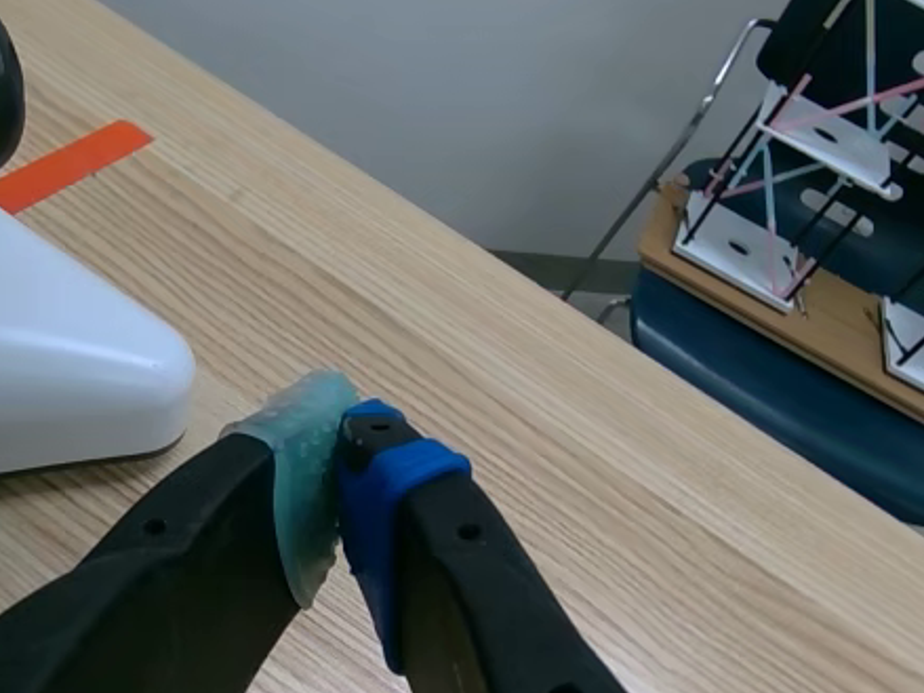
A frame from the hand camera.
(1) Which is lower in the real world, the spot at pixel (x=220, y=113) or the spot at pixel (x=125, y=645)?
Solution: It's the spot at pixel (x=220, y=113).
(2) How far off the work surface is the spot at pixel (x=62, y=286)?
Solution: It's 0.05 metres up.
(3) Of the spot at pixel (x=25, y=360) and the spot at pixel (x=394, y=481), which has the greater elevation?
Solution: It's the spot at pixel (x=394, y=481).
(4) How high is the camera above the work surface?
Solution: It's 0.25 metres up.
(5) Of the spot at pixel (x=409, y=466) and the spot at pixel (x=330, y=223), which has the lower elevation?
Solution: The spot at pixel (x=330, y=223) is lower.
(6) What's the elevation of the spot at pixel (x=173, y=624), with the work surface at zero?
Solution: It's 0.17 metres up.
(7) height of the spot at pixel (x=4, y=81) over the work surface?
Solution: Its height is 0.14 metres.
